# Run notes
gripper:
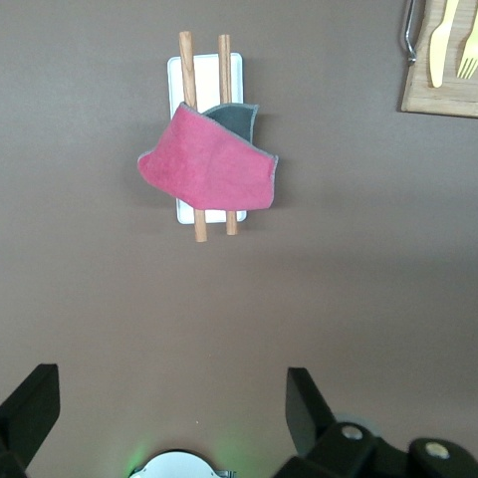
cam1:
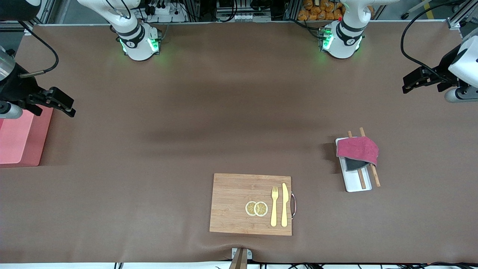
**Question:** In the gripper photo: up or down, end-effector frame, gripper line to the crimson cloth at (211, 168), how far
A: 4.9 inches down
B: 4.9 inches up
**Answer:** B: 4.9 inches up

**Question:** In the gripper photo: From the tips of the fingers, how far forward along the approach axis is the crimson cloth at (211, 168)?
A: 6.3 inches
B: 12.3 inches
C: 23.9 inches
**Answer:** B: 12.3 inches

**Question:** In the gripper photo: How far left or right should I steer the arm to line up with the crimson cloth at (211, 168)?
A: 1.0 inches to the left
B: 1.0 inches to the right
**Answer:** B: 1.0 inches to the right

